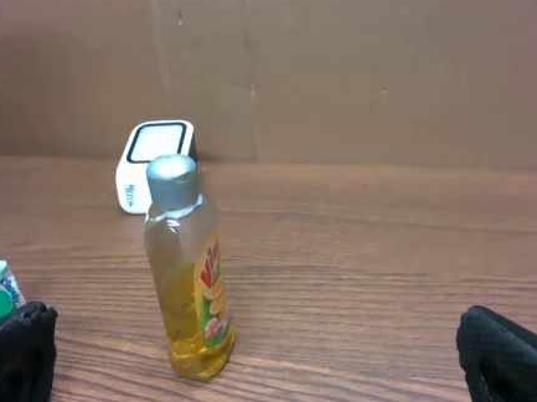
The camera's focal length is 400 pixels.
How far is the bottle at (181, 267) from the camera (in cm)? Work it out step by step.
Physical size ≈ 4.5 cm
Edge pixels: (151, 272), (220, 261)
Size in the image = sqrt((220 - 151)^2 + (272 - 261)^2) = 70 px
Distance = focal length * physical size / size in the image = 400 * 4.5 / 70 = 25.7 cm
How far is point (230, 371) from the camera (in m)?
0.30
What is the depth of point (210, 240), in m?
0.26
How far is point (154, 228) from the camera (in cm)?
25.0
